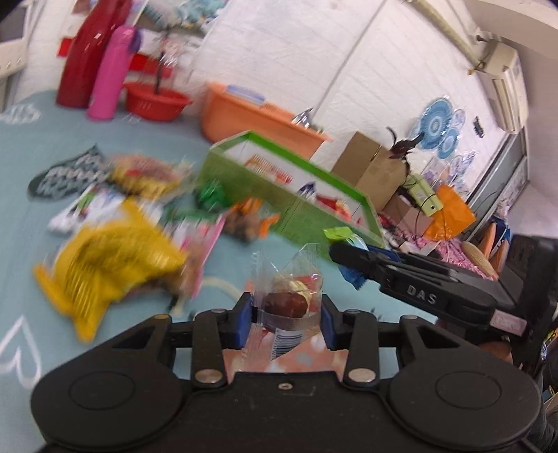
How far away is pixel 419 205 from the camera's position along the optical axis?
3.550ft

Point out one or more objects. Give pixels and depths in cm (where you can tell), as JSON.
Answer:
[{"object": "green box", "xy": [296, 185]}, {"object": "clear-wrapped snack", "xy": [288, 300]}, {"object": "yellow bag", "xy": [115, 265], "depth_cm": 14.2}]

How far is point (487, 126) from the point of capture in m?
1.28

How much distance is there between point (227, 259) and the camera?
276 mm

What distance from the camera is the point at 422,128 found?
3.494 feet

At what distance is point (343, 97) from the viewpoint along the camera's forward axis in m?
0.81

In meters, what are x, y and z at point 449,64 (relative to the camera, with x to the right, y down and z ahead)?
(0.779, -0.833, 0.836)

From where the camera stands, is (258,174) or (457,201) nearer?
(258,174)

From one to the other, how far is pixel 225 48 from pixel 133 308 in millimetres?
693

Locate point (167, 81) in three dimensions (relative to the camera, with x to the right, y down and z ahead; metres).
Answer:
(-0.300, -0.402, 0.519)

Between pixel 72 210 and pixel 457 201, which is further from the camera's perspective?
pixel 457 201

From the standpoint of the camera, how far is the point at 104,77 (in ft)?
1.07

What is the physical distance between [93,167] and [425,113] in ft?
4.21

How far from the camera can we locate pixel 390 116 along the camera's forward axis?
3.107 ft

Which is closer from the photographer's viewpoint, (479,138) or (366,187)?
(366,187)

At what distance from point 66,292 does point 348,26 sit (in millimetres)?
945

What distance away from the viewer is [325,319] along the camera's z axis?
0.12 m

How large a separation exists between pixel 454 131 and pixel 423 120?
34.5cm
